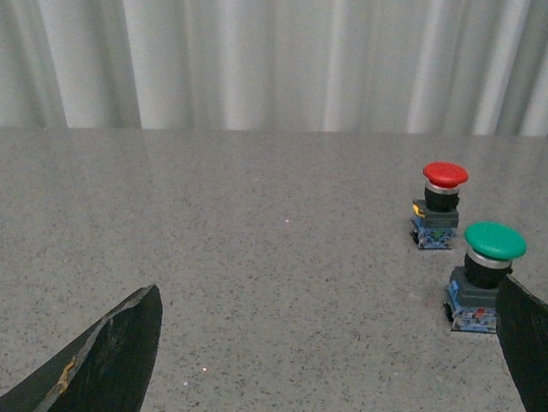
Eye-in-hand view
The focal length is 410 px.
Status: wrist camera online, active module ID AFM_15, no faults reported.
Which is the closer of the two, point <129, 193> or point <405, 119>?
Point <129, 193>
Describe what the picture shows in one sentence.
Two push-button switches, one with a red cap and one with a green cap, stand on a speckled grey surface in front of a pale curtain, with dark gripper fingers at the lower edges.
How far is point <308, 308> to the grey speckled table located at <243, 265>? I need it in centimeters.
7.7 cm
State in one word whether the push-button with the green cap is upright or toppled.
Upright
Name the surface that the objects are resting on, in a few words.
A grey speckled tabletop
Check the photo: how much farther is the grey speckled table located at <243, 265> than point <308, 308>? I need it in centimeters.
4.8 cm
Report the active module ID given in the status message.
AFM_15
